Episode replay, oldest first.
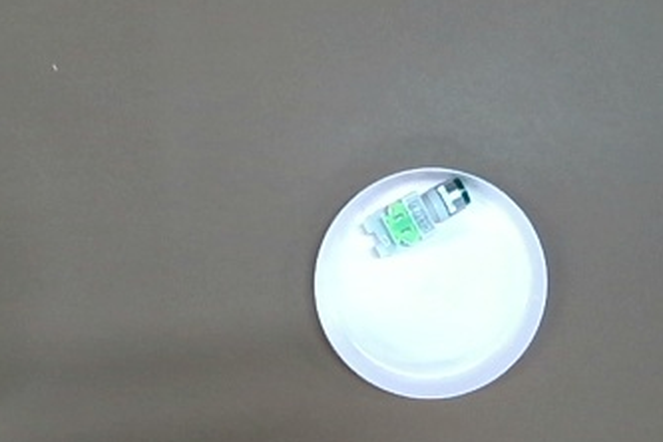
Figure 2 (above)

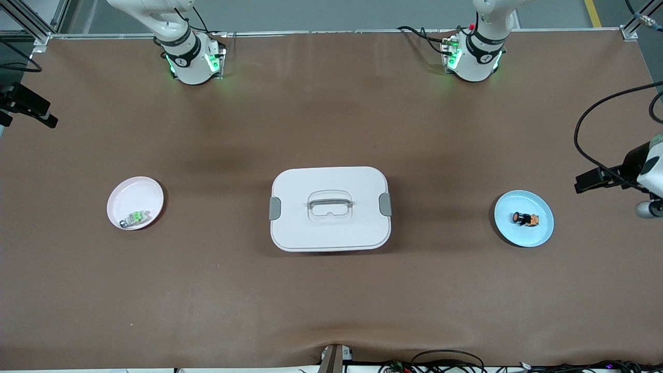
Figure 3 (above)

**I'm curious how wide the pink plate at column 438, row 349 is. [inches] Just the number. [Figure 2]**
7.3

